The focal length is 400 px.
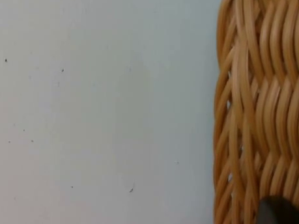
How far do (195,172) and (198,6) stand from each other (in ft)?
0.405

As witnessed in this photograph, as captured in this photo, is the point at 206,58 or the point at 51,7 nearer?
the point at 51,7

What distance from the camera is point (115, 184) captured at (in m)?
0.260

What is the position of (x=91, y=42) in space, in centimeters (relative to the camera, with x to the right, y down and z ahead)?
(-3.6, -4.4, 24.9)

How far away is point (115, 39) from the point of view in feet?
0.847

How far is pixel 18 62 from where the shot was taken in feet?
0.735

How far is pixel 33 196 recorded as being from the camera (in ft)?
0.754

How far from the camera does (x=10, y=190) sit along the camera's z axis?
22.2cm

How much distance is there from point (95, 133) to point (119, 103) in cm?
2.6

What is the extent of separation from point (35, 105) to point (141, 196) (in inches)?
3.77

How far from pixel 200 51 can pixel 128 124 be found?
0.269 ft

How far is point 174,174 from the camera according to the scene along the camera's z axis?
0.287 m

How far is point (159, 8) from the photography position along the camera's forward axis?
0.277m

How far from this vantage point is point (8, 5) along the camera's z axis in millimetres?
221

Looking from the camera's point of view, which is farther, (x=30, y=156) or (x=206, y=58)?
(x=206, y=58)

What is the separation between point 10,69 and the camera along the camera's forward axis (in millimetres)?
222

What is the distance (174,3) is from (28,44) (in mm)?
110

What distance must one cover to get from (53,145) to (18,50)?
0.189 ft

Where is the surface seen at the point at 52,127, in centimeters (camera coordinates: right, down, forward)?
(-5.7, 0.9, 23.5)

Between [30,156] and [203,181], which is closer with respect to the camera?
[30,156]

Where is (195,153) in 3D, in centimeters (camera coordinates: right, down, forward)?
(3.5, 3.1, 29.8)
